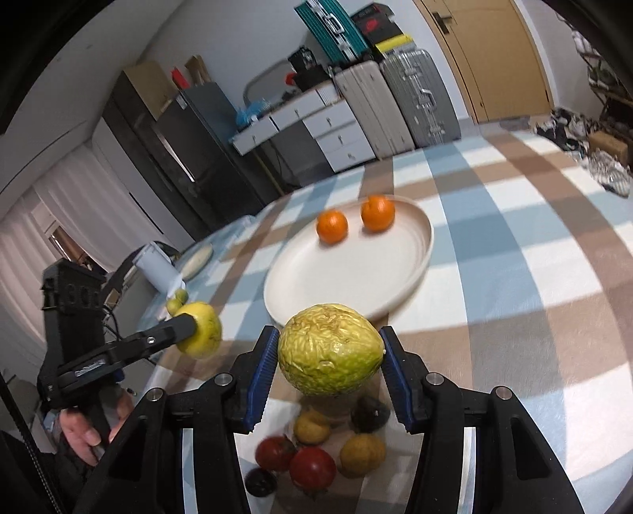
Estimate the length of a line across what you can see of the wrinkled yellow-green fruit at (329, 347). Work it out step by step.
Actual span ~ 4.2 cm
Endpoints: (291, 384), (363, 317)
Apparent span = sqrt((363 - 291)**2 + (384 - 317)**2) = 98 px
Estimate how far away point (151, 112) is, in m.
1.49
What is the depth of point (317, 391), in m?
0.09
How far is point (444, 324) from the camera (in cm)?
16.7
